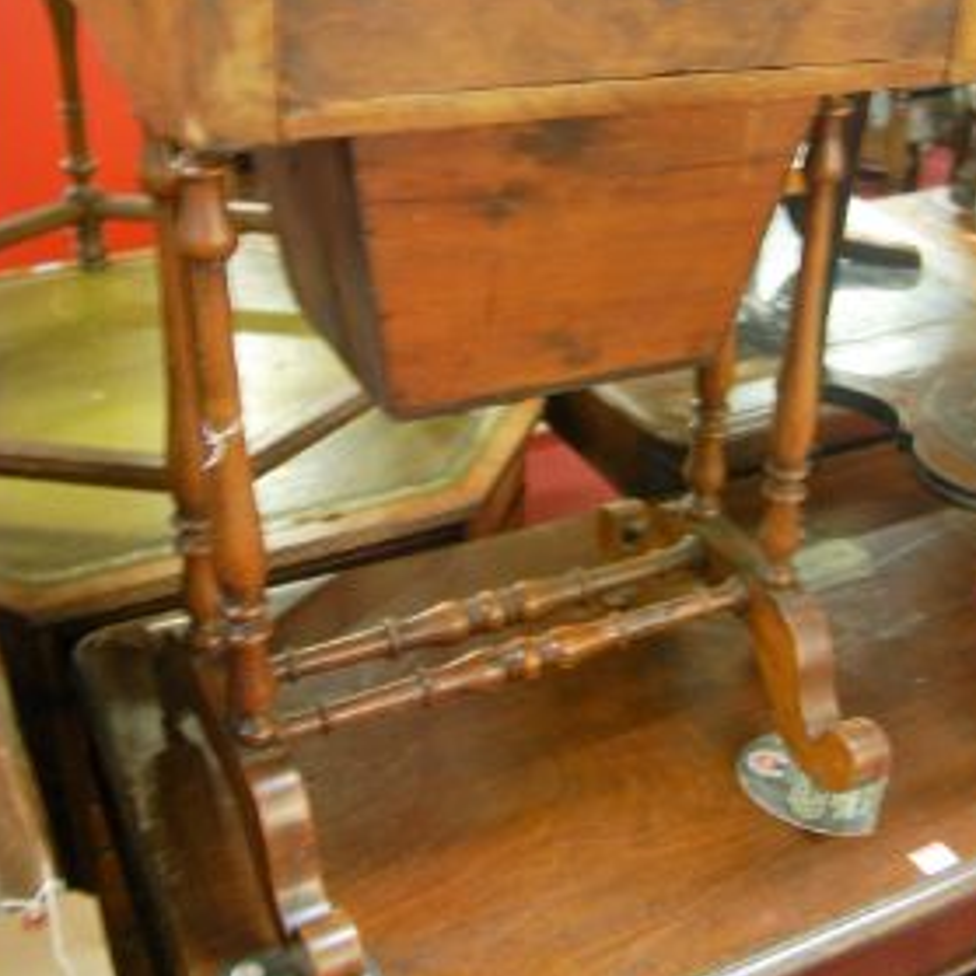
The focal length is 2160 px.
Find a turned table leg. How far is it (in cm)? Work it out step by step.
Location: (785, 508)
Edges: (806, 774), (827, 103)
Span in pixels = √((827 - 806)² + (774 - 103)²) = 671 px
True span ≈ 47.9 cm
Distance = focal length · true span / span in pixels = 2160 · 47.9 / 671 = 154.2 cm
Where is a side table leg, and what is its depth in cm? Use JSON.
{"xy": [246, 596], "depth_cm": 134.1}
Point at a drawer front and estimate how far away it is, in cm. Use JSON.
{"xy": [599, 8], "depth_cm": 117.5}
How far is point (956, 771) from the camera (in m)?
1.59
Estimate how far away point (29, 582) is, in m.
1.75
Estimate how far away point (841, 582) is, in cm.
184.3
